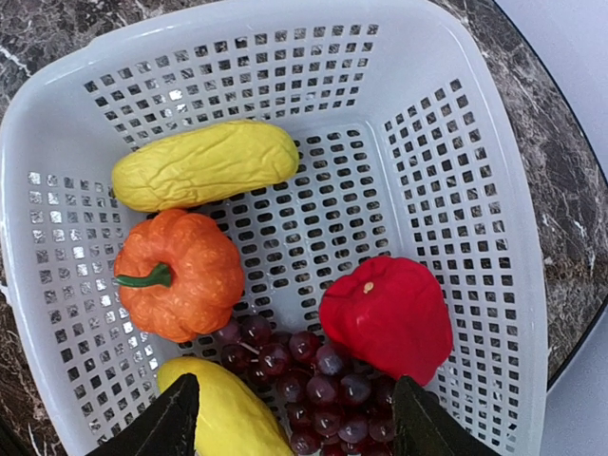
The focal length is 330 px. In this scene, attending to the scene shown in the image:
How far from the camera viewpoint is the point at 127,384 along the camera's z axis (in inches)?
6.48

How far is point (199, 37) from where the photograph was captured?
134 millimetres

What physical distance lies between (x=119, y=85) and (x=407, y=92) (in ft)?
0.56

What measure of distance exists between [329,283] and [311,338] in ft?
0.17

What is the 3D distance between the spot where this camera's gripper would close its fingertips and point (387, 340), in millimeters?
88

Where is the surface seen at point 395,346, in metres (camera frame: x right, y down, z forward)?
(0.056, 0.065, 0.167)

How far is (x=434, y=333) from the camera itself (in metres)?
0.18

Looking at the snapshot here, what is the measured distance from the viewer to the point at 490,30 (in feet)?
0.87

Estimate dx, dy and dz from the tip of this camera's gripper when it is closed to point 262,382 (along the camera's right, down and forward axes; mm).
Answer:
(-23, 53, 112)

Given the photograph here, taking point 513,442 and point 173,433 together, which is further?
point 513,442

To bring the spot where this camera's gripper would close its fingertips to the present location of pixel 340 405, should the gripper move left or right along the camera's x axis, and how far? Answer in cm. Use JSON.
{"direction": "right", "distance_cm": 2.7}

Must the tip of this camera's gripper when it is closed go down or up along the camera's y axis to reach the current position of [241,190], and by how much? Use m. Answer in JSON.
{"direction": "up", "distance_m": 0.075}

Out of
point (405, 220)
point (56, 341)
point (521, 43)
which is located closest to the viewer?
point (56, 341)

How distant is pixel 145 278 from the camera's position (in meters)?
0.15

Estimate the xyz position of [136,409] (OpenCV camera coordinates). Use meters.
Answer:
(-0.098, 0.112, 0.163)

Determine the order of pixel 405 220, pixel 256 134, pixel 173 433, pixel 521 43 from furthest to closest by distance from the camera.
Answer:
pixel 521 43 > pixel 405 220 > pixel 256 134 > pixel 173 433

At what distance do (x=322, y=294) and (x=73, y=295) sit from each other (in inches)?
6.40

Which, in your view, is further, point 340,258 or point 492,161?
point 340,258

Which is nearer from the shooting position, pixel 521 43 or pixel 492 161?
pixel 492 161

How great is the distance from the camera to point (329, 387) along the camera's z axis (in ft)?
0.58

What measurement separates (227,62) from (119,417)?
210mm

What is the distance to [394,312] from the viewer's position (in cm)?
16.7

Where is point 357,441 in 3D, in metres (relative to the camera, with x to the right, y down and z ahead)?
(0.039, 0.134, 0.172)

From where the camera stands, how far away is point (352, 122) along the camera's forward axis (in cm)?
23.3

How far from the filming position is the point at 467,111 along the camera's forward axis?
0.512 ft

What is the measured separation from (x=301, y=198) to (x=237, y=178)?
0.203ft

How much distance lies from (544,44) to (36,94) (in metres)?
0.49
